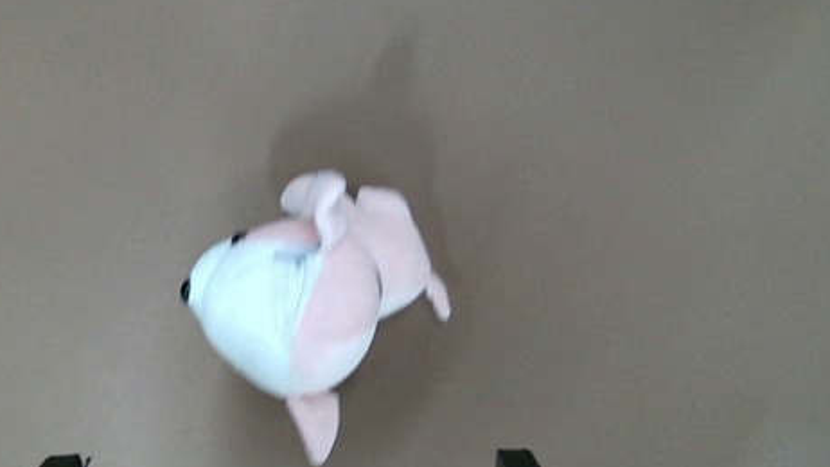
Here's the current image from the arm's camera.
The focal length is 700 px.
The straight-line distance between the gripper tips and the pink toy is 0.209 m.
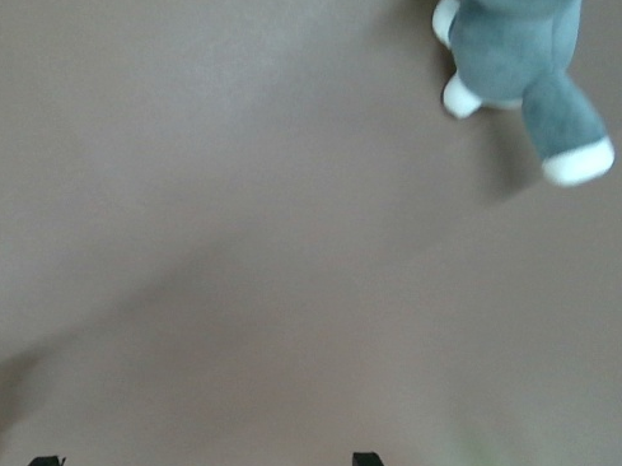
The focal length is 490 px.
The straight-line distance between the gripper tips and the toy near 509,32 is 0.432 m.
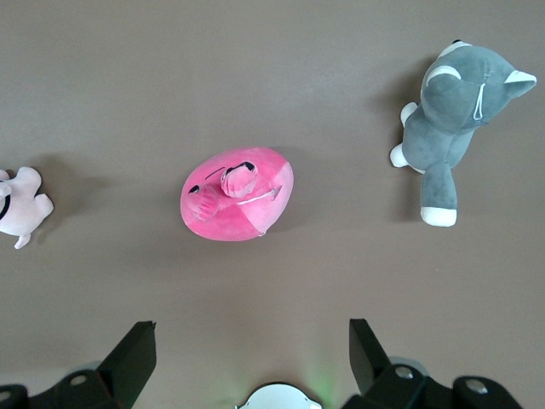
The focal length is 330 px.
The straight-line distance between the gripper tips and the pink toy near 235,195 is 0.270 m.
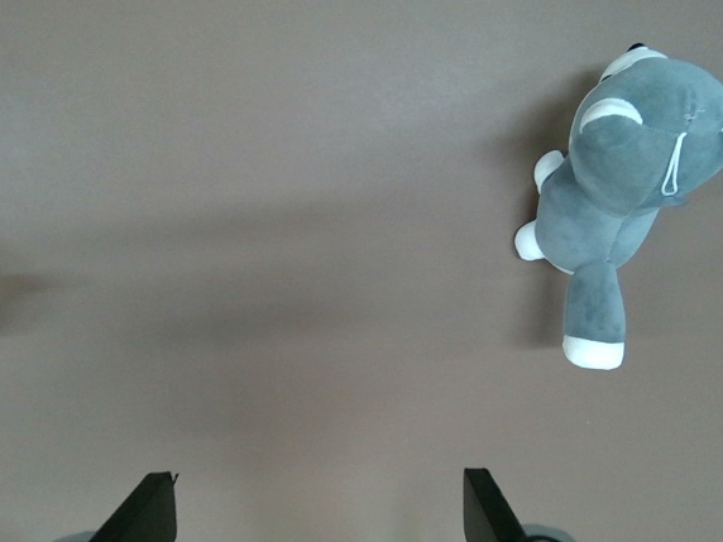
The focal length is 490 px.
The straight-line distance between the gripper tips and the toy near 659,125 is 0.344 m.
